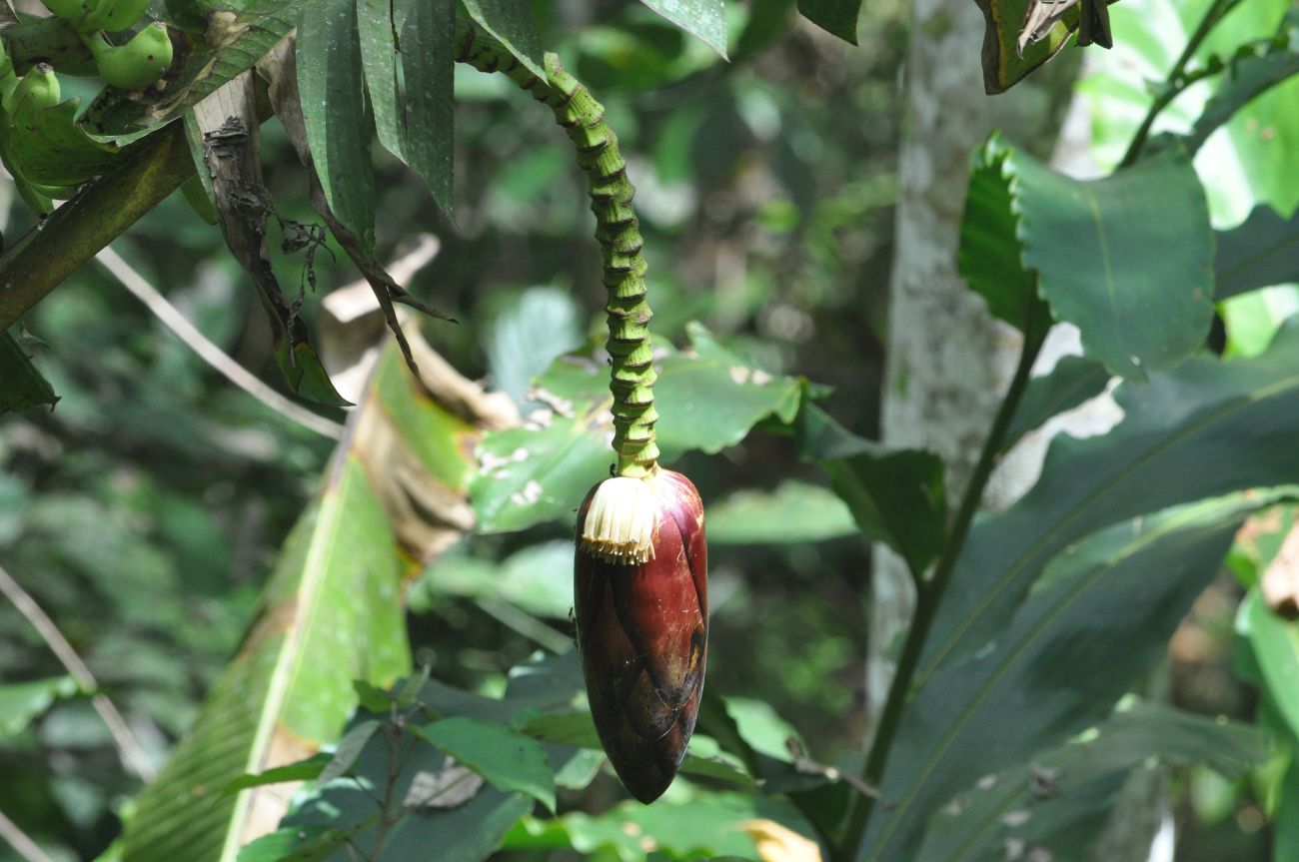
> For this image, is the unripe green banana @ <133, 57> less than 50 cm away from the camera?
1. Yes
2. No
2
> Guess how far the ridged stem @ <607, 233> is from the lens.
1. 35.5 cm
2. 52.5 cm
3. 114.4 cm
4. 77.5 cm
3
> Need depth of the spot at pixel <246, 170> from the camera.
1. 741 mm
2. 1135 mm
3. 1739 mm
2
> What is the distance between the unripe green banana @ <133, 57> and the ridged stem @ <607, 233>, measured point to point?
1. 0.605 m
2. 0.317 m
2
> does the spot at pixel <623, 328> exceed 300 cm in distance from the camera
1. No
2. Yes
1
